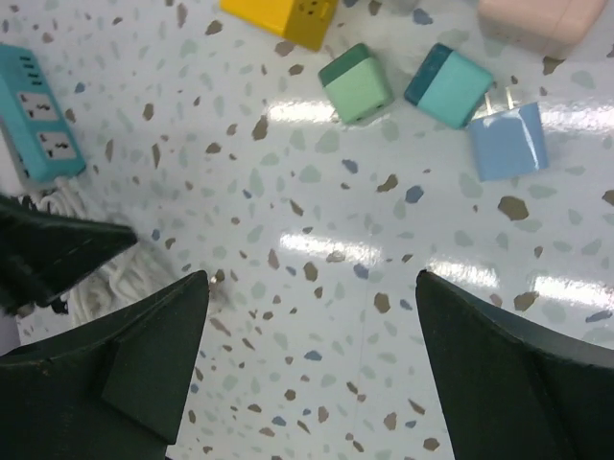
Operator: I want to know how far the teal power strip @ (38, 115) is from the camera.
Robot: That's 43.2 cm.
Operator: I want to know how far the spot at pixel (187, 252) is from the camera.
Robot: That's 41.6 cm.
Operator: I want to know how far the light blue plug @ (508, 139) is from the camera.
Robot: That's 23.6 cm.
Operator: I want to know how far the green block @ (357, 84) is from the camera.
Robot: That's 26.9 cm.
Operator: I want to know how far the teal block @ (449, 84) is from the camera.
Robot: That's 24.4 cm.
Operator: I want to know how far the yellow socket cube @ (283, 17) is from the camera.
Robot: That's 24.7 cm.
